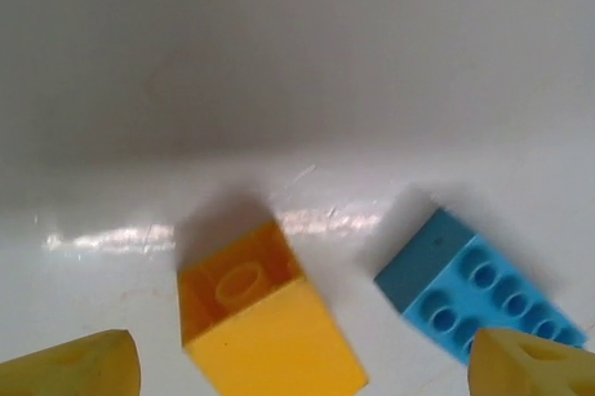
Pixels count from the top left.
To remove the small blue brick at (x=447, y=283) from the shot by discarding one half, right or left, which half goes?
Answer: right
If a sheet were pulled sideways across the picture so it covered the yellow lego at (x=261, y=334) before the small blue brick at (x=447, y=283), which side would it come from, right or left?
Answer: left
